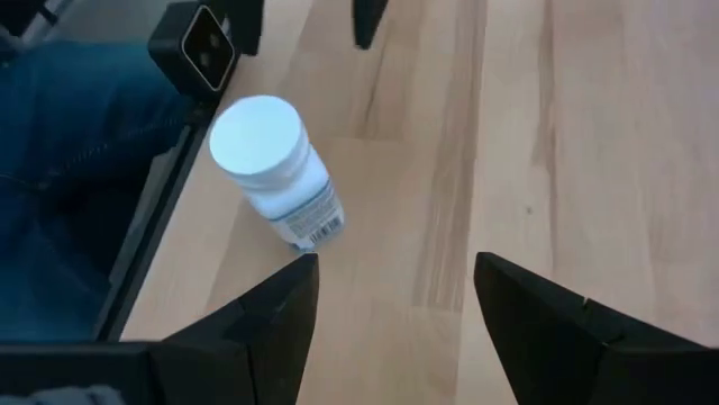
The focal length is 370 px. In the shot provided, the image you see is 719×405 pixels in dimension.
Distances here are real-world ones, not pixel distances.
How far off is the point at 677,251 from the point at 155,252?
29.5 centimetres

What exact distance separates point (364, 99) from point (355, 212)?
0.279 ft

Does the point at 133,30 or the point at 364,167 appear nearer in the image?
the point at 364,167

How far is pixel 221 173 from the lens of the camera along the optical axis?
9.50 inches

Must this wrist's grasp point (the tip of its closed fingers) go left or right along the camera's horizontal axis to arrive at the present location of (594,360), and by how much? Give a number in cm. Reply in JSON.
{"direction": "right", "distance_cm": 2.8}

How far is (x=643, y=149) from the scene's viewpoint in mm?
216

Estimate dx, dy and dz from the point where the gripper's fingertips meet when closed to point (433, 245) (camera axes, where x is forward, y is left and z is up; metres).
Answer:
(0.097, -0.030, -0.004)

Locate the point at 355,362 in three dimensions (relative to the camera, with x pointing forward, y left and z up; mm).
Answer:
(185, 3, -80)

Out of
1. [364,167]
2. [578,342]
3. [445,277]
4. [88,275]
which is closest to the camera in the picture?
[578,342]

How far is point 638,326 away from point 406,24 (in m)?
0.271

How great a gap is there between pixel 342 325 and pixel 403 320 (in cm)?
3.3

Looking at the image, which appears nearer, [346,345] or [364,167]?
[346,345]

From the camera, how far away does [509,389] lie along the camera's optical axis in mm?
173

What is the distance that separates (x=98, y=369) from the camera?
35mm

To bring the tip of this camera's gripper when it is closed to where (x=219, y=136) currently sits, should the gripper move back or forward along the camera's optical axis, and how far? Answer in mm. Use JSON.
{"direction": "forward", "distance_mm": 41}

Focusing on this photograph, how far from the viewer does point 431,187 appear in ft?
0.725

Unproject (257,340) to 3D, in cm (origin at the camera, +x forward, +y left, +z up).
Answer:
(6.1, 1.7, -2.2)

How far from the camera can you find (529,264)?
0.642 ft

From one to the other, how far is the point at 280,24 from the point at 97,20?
1.847m

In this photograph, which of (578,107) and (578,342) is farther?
(578,107)

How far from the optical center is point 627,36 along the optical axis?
252mm

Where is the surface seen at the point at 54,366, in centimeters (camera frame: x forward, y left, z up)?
(3.5, 3.0, -1.6)

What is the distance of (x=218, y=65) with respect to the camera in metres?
0.257

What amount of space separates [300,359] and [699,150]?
25.7cm

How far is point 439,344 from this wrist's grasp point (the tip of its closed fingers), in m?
0.096

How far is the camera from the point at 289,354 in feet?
0.255

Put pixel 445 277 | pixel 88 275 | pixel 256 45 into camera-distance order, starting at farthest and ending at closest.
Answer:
1. pixel 88 275
2. pixel 445 277
3. pixel 256 45
